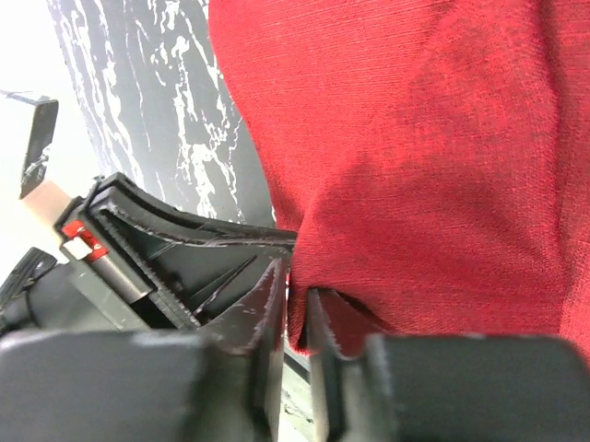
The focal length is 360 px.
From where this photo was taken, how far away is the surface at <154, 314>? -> approx. 18.2 centimeters
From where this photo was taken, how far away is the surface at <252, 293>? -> approx. 10.8 centimeters
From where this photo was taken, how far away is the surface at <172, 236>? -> approx. 17.4 centimeters
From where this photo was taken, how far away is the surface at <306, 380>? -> approx. 35.2 centimeters
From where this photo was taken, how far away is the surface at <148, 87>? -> approx. 29.7 centimeters
